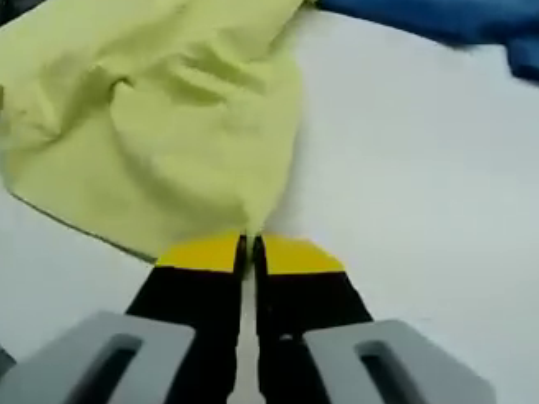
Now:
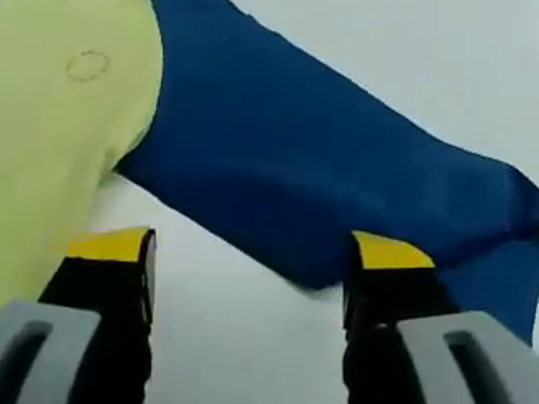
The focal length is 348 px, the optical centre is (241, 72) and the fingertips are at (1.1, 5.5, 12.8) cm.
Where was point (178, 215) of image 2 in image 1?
[364, 21]
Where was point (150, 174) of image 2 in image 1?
[339, 5]
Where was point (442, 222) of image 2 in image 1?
[520, 10]
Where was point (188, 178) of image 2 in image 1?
[366, 3]
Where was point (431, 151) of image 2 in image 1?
out of view
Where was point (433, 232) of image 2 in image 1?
[518, 14]
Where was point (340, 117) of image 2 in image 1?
out of view
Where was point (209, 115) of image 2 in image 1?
out of view
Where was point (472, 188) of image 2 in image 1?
out of view
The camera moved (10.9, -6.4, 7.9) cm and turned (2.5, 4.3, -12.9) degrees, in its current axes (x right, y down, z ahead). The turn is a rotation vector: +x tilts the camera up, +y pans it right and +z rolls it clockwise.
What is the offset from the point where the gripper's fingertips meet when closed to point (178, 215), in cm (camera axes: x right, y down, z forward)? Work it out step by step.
In image 1: (364, 21)
Lens distortion: too large to triangulate
Depth: about 15.4 cm
Right of the camera: about -3.0 cm
Down from the camera: about 6.8 cm
From the fingertips = (right, down, depth) - fingertips = (-3.0, 6.8, 15.4) - (1.1, 5.5, 12.8) = (-4.1, 1.3, 2.6) cm
Would the fingertips close on that exact spot? no
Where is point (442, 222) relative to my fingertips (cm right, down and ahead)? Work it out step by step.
In image 1: (520, 10)
Lens distortion: too large to triangulate
Depth: about 13.7 cm
Right of the camera: about 9.8 cm
Down from the camera: about 7.3 cm
From the fingertips = (right, down, depth) - fingertips = (9.8, 7.3, 13.7) - (1.1, 5.5, 12.8) = (8.7, 1.8, 0.9) cm
Would the fingertips close on that exact spot? no
